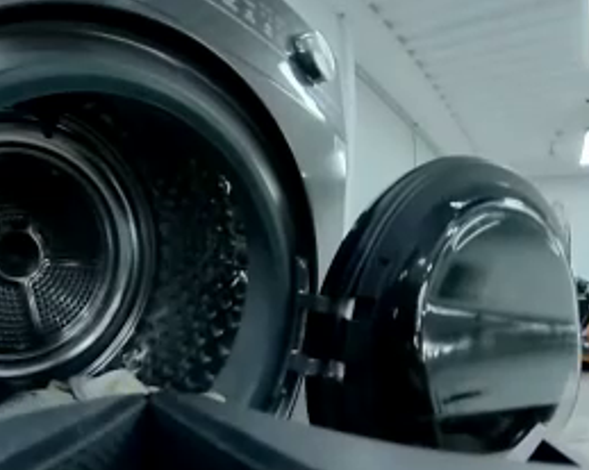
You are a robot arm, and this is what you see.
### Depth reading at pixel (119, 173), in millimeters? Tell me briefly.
Seen from the camera, pixel (119, 173) lies at a depth of 644 mm.

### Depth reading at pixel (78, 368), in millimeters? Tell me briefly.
Seen from the camera, pixel (78, 368) lies at a depth of 570 mm.

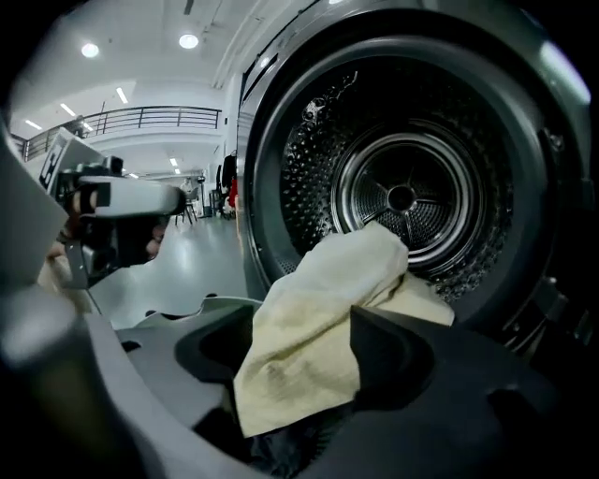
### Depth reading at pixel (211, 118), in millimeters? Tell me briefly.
Seen from the camera, pixel (211, 118) lies at a depth of 3561 mm.

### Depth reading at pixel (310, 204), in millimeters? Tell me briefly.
Seen from the camera, pixel (310, 204) lies at a depth of 546 mm.

